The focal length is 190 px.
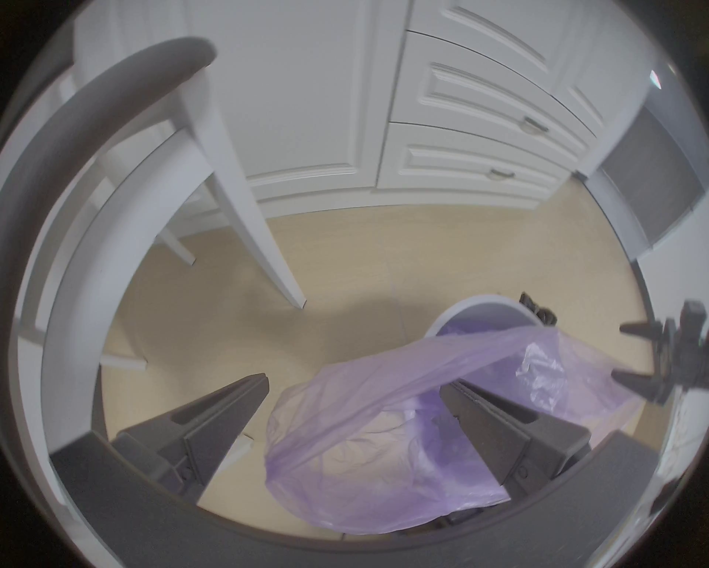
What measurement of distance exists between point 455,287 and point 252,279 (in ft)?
1.72

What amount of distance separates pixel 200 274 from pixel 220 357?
242mm

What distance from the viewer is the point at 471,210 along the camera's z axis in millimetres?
590

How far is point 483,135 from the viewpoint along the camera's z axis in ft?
1.10

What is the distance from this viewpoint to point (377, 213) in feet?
1.80

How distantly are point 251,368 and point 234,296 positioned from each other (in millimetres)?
180

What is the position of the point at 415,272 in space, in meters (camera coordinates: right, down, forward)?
(0.158, -0.032, 0.479)

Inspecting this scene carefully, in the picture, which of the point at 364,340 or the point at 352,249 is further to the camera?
the point at 352,249

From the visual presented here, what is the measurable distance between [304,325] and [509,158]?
720 millimetres

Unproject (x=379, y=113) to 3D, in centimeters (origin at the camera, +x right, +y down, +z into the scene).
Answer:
(4.9, -33.2, 29.4)

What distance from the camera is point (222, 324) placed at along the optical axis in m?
0.40

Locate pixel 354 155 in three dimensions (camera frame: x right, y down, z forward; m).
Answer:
(0.001, -0.290, 0.381)

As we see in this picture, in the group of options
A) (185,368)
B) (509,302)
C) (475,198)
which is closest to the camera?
(509,302)

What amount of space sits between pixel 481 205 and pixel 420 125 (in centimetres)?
43.9

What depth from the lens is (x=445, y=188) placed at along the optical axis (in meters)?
0.50

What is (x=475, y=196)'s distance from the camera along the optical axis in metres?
0.55

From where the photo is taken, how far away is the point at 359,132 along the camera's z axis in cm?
32.9

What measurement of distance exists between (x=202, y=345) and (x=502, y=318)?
1.919 feet

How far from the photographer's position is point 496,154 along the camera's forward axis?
386 millimetres

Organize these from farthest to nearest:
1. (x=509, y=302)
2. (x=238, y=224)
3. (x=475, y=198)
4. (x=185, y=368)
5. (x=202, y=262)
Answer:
(x=475, y=198), (x=202, y=262), (x=185, y=368), (x=509, y=302), (x=238, y=224)

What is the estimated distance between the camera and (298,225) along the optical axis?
1.702 feet

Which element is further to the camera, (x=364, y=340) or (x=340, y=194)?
(x=340, y=194)

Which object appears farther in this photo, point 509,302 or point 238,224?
point 509,302
